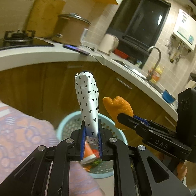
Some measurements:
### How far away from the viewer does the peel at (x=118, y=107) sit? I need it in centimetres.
~16.4 centimetres.

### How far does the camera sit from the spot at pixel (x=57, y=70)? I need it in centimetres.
~42.7 centimetres.

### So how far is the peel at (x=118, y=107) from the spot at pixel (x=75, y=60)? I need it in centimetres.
~41.6 centimetres.

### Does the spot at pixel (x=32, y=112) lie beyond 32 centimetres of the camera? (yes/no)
Yes.

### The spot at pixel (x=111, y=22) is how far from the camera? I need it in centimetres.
~106.9 centimetres.

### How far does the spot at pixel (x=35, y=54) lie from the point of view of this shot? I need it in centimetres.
~25.9 centimetres.

